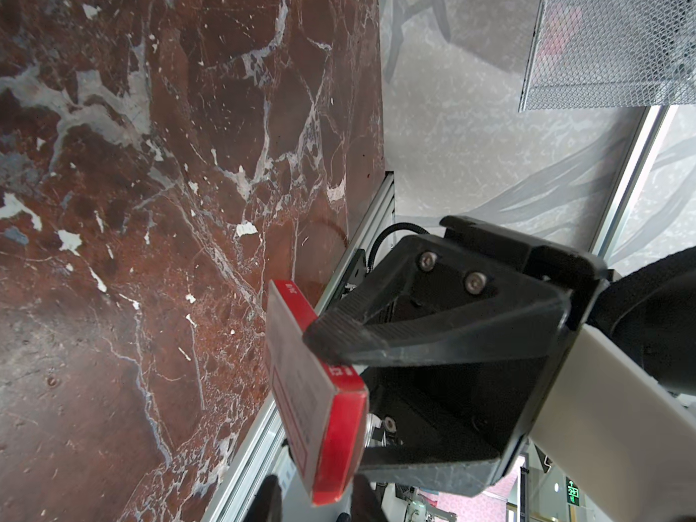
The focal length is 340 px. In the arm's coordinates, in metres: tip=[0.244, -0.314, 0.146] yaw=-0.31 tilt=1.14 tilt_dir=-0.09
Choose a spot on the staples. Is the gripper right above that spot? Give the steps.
Staples: pixel (301, 386)
Where the gripper would land: (31, 388)
Offset right in the image ~ 0.012 m
Offset up in the image ~ 0.024 m
Image right, in the arm's axes = (cos(yaw), sin(yaw)) = (cos(-0.31), sin(-0.31)) = (0.952, -0.305)
Image up, in the arm's axes = (-sin(yaw), cos(yaw)) = (0.305, 0.952)
Move = offset right * image right + offset up * image up = 0.012 * (0.952, -0.305) + 0.024 * (0.305, 0.952) = (0.019, 0.019) m
Goal = tip + move = (0.244, -0.314) + (0.019, 0.019) = (0.263, -0.295) m
Length of the move = sqrt(0.019**2 + 0.019**2) = 0.027 m
Lined up (within 0.02 m)? 0.027 >= 0.02, so no
